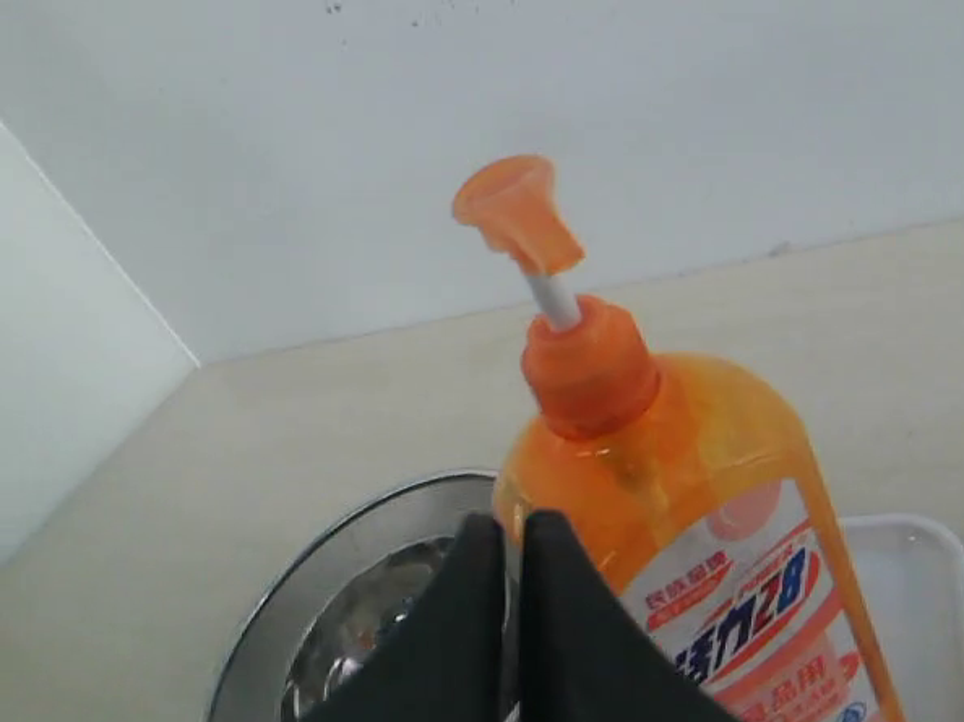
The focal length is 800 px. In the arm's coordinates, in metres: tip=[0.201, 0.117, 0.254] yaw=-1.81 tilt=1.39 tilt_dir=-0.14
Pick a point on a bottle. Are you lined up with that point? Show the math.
Bottle: at (675, 461)
Going straight down, the gripper lands: below the picture
Offset right in the picture ≈ 0.016 m
Offset up in the picture ≈ 0.085 m
Picture right, in the arm's axes = (cos(yaw), sin(yaw)) = (cos(-1.81), sin(-1.81)) = (-0.237, -0.972)
Picture up, in the arm's axes = (-sin(yaw), cos(yaw)) = (0.972, -0.237)
Move = offset right · picture right + offset up · picture up = 0.016 · (-0.237, -0.972) + 0.085 · (0.972, -0.237) = (0.079, -0.036) m
Target = tip + move = (0.201, 0.117) + (0.079, -0.036) = (0.280, 0.081) m
Distance to move = √(0.079² + (-0.036)²) = 0.087 m
Lined up (within 0.02 m)? 0.087 ≥ 0.02, so no
